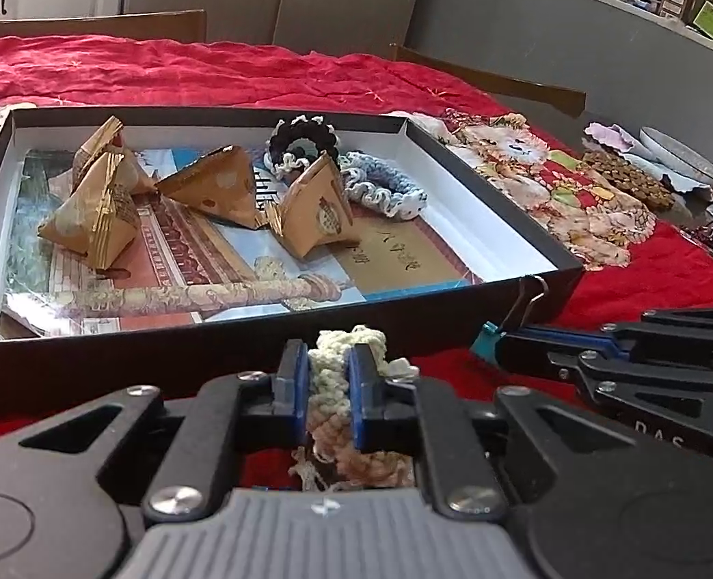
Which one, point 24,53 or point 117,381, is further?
point 24,53

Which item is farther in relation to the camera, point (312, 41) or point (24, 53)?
point (312, 41)

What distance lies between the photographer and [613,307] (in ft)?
1.095

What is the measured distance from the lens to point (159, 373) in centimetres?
17.8

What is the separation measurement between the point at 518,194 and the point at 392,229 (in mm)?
174

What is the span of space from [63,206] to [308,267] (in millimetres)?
134

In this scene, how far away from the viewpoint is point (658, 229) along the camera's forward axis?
47.9cm

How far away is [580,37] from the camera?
3.478ft

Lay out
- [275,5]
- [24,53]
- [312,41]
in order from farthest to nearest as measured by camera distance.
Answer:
1. [312,41]
2. [275,5]
3. [24,53]

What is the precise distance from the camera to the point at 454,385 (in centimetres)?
24.1

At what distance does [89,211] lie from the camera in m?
0.213

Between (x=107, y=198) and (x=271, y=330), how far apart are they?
0.106 metres

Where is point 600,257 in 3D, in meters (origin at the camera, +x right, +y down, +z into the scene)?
(0.205, -0.022, 0.392)

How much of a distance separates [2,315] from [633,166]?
79.2 cm

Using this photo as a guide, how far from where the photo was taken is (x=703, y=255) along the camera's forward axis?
0.456 metres

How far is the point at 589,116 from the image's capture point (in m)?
0.950

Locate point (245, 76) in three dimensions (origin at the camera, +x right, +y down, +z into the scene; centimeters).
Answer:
(-12.5, -24.1, 53.3)

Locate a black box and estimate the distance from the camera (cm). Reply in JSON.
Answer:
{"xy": [196, 351], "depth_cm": 17.9}

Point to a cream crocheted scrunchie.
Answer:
(344, 343)
